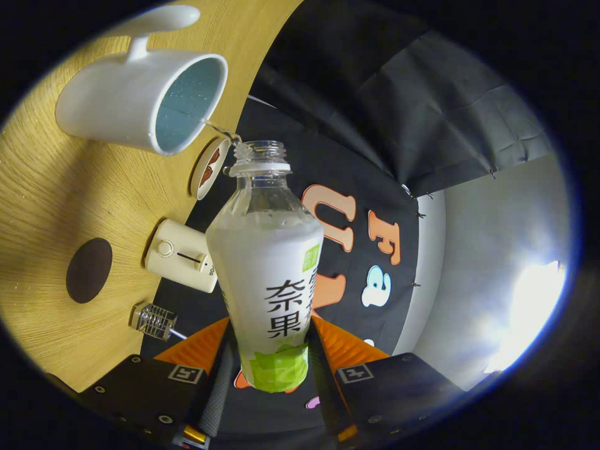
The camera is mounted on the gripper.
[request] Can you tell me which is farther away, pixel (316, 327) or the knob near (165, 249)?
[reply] the knob near (165, 249)
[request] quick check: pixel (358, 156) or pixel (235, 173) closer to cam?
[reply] pixel (235, 173)
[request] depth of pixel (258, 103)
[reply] 0.816 m
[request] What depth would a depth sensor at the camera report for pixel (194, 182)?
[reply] 0.387 m
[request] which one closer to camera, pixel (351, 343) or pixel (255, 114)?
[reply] pixel (351, 343)
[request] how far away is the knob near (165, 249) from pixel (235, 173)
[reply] 0.284 m
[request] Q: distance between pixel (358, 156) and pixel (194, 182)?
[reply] 0.936 m
